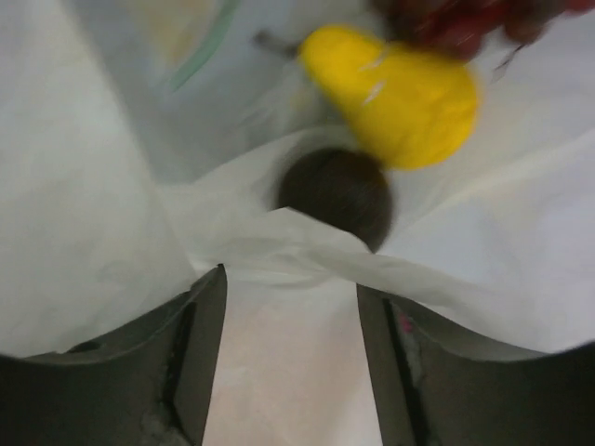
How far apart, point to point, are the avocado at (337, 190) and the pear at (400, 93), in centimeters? 5
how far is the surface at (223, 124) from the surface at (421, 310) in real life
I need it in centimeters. 13
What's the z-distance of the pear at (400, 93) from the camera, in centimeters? 16
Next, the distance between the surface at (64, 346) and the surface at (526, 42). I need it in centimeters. 29
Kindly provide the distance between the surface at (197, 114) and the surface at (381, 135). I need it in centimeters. 9
